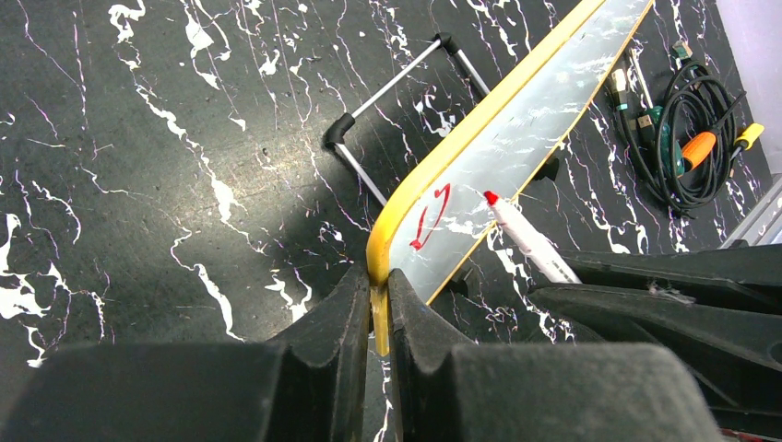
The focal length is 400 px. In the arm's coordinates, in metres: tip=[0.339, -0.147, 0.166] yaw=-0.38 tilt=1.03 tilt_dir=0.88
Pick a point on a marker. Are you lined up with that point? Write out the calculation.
Marker: at (536, 248)
Spot straight below the gripper: (285, 264)
Error right in the image ≈ 0.050 m
Error up in the image ≈ 0.009 m
Image right, in the arm's axes = (cos(yaw), sin(yaw)) = (cos(-0.38), sin(-0.38)) = (0.929, -0.371)
Image up, in the arm's axes = (-sin(yaw), cos(yaw)) = (0.371, 0.929)
Move = error right * image right + error up * image up = 0.050 * (0.929, -0.371) + 0.009 * (0.371, 0.929) = (0.050, -0.010) m
New position = tip + move = (0.339, -0.147) + (0.050, -0.010) = (0.389, -0.157) m
Distance to move = sqrt(0.050^2 + (-0.010)^2) = 0.051 m
Lined up (within 0.02 m)? 0.051 >= 0.02, so no
